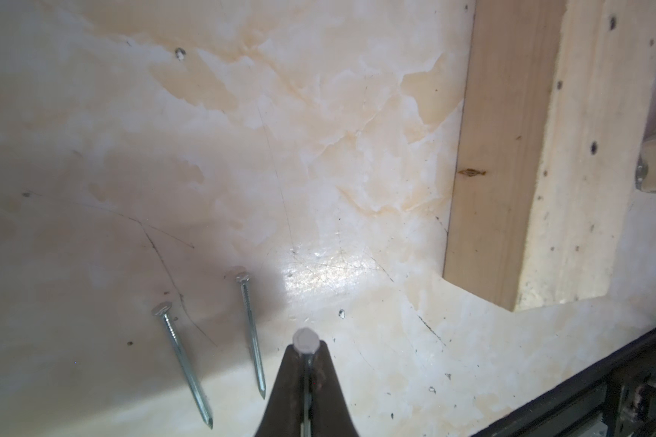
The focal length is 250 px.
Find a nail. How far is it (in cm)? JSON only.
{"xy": [159, 312], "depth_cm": 9.8}
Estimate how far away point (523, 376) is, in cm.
19.2
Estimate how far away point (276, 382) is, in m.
0.07
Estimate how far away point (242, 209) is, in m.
0.10
